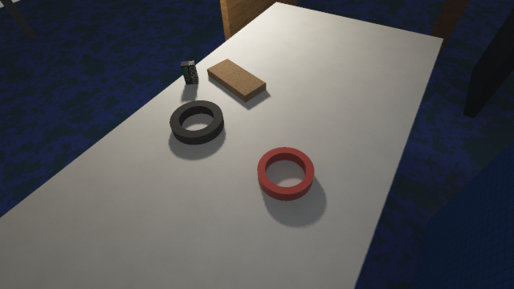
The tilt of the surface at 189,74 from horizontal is 90 deg.
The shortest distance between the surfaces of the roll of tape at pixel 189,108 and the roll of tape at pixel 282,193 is 123 mm.
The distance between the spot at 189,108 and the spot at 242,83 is 147 mm.
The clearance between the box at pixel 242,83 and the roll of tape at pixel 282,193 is 175 mm.
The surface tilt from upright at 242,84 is 90 deg.
